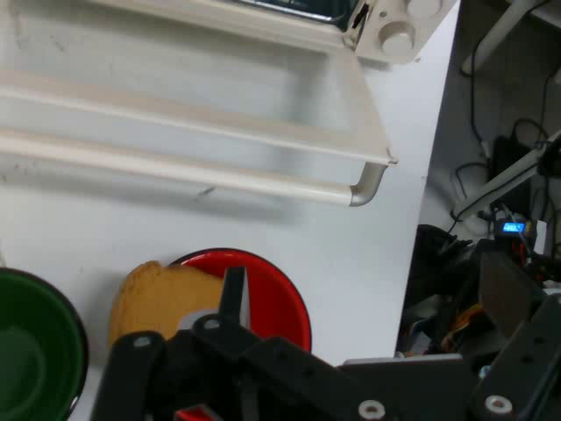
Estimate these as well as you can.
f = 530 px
Taking depth into account, what's the distance between pixel <327, 341> and pixel <93, 171> (cm)? Format: JSON
Answer:
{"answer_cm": 30.0}
I'd like the distance from the camera to pixel <327, 341>. In cm, please. Format: JSON
Answer:
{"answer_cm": 55.0}
Under 30 cm from the camera, pixel <93, 171>? Format: JSON
Answer:
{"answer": false}
